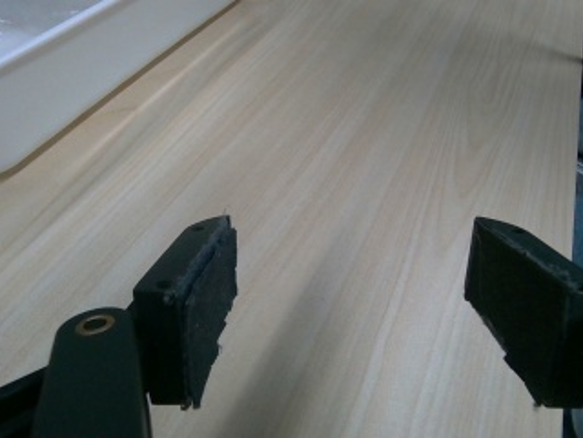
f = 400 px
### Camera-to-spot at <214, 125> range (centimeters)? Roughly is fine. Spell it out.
Twenty-one centimetres.

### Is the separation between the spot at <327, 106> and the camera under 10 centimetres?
No.

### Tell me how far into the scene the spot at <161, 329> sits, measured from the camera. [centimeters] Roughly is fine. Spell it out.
Seven centimetres.

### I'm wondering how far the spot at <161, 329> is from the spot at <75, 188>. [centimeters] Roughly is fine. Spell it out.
Thirteen centimetres.

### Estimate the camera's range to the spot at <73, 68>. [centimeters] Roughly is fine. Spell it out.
Seventeen centimetres.

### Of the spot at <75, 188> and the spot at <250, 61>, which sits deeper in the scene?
The spot at <250, 61>.

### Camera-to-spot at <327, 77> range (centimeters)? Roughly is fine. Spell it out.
Twenty-five centimetres.

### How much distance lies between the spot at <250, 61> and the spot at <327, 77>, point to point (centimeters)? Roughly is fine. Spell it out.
Five centimetres.

